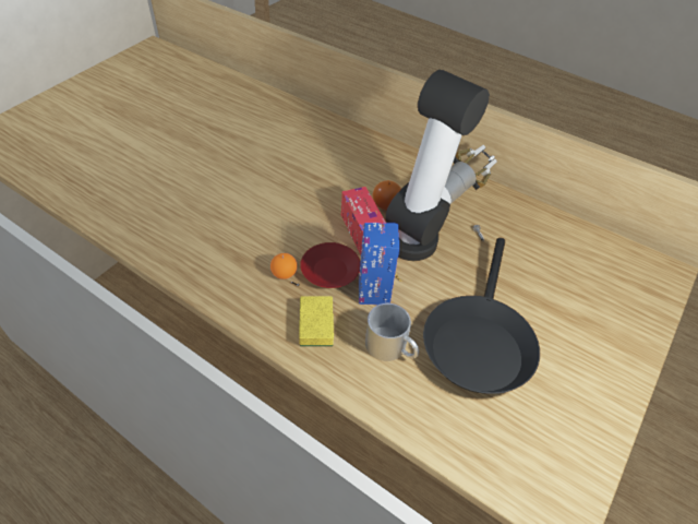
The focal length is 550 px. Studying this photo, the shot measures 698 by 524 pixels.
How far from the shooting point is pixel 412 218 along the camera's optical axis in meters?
1.281

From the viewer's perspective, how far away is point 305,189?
59.65 inches

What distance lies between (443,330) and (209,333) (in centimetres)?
126.6

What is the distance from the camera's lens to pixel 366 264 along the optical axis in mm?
1160

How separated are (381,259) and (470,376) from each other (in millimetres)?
303

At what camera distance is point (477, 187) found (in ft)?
4.744

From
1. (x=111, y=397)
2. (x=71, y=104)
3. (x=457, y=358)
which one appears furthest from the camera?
(x=71, y=104)

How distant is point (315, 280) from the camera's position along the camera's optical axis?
1294 millimetres

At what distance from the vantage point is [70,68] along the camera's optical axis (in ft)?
5.989

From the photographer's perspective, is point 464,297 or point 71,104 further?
point 71,104

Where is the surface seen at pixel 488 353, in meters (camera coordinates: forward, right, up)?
(1.191, 0.296, -0.194)

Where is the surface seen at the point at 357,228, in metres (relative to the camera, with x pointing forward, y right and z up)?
(1.337, 0.020, 0.081)

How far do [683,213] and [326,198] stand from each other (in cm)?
87.3

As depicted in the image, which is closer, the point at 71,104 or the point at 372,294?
the point at 372,294

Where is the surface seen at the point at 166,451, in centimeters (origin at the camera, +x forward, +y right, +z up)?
(155.6, -52.3, -54.1)

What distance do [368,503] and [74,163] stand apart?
1283mm

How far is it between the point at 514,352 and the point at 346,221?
0.515 meters

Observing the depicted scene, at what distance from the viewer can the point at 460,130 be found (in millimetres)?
1119

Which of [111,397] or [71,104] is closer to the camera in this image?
[111,397]

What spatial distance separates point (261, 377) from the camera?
82.66 inches

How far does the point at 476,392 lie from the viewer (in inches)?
44.22

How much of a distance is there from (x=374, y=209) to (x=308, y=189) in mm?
250

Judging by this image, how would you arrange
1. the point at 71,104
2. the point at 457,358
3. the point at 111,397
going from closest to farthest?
1. the point at 457,358
2. the point at 111,397
3. the point at 71,104
